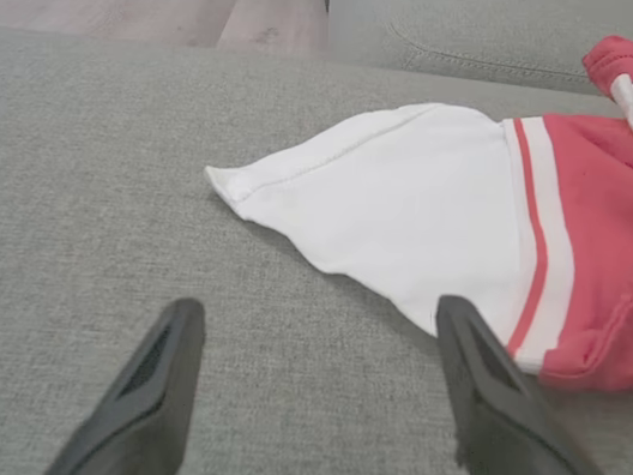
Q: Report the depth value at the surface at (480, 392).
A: 8.2 cm.
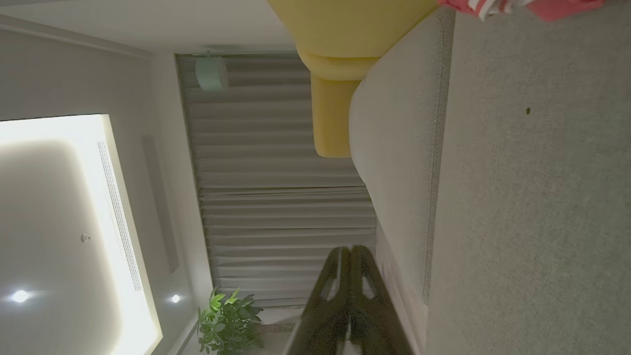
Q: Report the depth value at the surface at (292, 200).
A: 384.9 cm.
